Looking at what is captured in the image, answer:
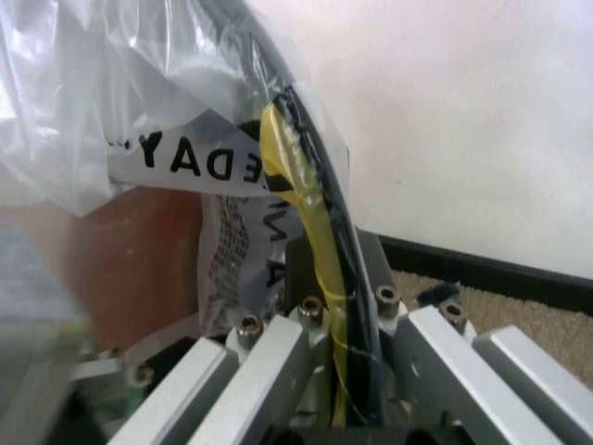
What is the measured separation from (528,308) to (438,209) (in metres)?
0.171

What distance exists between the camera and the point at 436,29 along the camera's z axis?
0.312 meters

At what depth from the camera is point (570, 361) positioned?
0.383 metres

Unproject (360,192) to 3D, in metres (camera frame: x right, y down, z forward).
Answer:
(0.104, -0.037, 0.464)

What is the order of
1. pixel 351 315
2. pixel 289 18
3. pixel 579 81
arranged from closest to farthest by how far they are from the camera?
pixel 351 315
pixel 579 81
pixel 289 18

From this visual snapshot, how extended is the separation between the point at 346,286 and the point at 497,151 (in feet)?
1.156

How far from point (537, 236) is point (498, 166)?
9.7 cm

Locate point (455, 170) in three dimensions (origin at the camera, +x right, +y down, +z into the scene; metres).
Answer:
(0.207, -0.052, 0.382)

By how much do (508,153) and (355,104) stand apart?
185 millimetres

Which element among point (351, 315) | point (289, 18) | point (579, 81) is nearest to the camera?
point (351, 315)

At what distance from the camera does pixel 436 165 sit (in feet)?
1.278

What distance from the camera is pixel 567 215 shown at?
353 millimetres

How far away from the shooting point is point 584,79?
28.3cm

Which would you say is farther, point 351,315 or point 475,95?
point 475,95

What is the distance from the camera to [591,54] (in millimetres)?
272

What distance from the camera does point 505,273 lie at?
425 mm

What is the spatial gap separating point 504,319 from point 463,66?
281 mm

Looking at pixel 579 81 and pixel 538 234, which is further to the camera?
pixel 538 234

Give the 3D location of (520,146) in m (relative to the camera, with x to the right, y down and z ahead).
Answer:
(0.257, -0.066, 0.336)

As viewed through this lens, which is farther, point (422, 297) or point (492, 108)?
point (422, 297)

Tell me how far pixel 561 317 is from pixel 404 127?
302 mm

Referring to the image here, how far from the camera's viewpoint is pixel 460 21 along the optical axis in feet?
0.983

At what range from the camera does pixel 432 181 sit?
404mm
